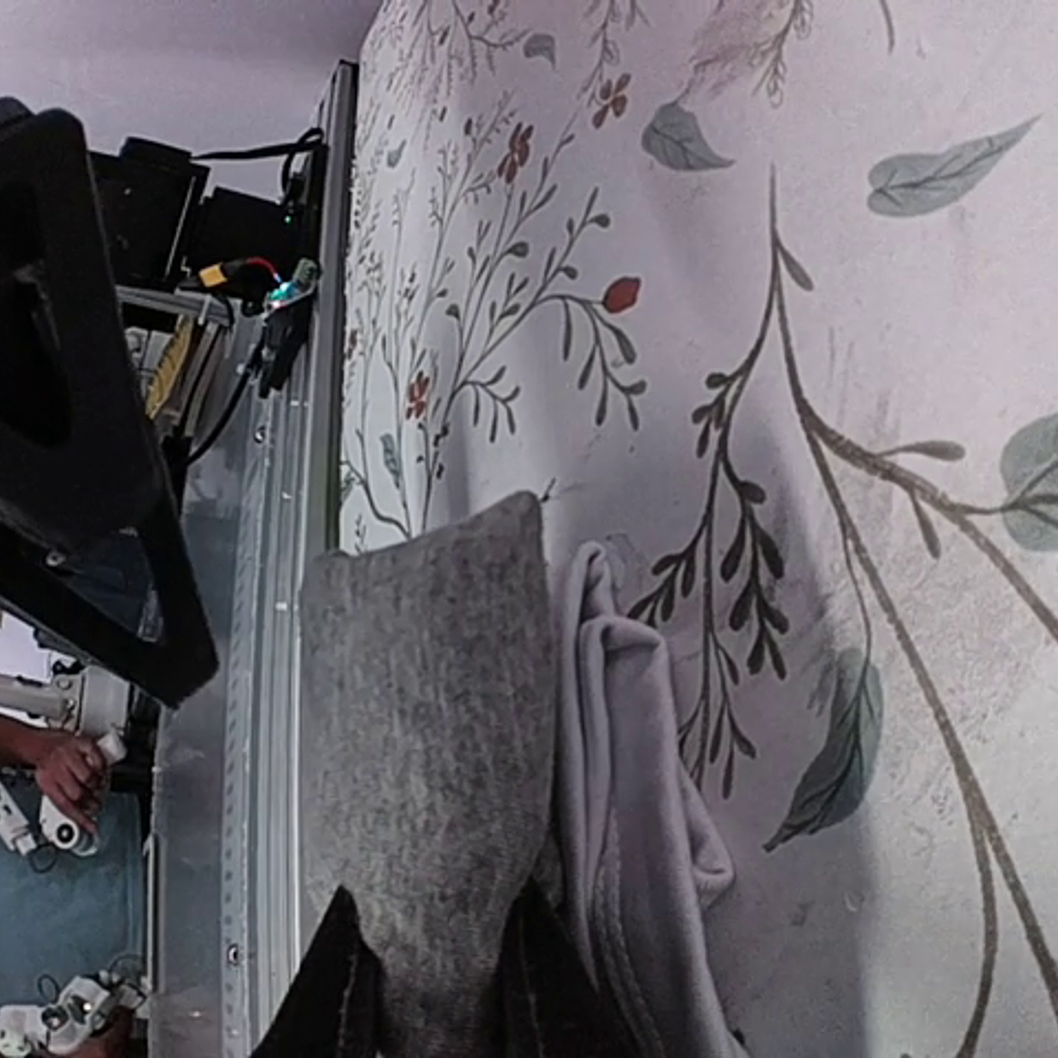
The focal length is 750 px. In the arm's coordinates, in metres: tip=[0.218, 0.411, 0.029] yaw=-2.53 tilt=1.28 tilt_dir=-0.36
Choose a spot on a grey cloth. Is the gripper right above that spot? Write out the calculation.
Grey cloth: at (430, 638)
Going straight down, the gripper lands at: (611, 894)
Offset right in the image ≈ 0.019 m, ignoring height (the point only appears left of the landing spot because of the viewpoint)
Offset up in the image ≈ 0.032 m
Image right, in the arm's axes = (cos(yaw), sin(yaw)) = (cos(-2.53), sin(-2.53)) = (-0.819, -0.574)
Image up, in the arm's axes = (-sin(yaw), cos(yaw)) = (0.574, -0.819)
Move = offset right * image right + offset up * image up = 0.019 * (-0.819, -0.574) + 0.032 * (0.574, -0.819) = (0.003, -0.037) m
New position = tip + move = (0.218, 0.411) + (0.003, -0.037) = (0.221, 0.374) m
Length of the move = sqrt(0.003^2 + (-0.037)^2) = 0.037 m
Lined up (within 0.02 m)? 0.037 >= 0.02, so no
